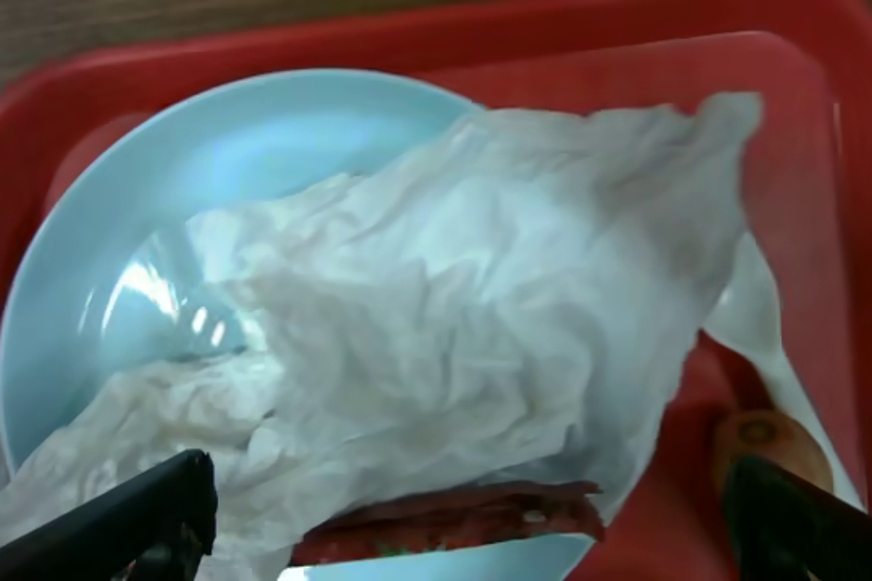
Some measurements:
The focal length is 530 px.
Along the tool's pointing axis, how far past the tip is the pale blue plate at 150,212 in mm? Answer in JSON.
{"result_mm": 76}
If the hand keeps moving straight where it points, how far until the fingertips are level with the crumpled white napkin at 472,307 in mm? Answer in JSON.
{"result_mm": 70}
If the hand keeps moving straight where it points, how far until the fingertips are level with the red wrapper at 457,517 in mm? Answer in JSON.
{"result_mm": 32}
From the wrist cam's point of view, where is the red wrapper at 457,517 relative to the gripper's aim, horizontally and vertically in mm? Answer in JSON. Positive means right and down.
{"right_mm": -3, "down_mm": 47}
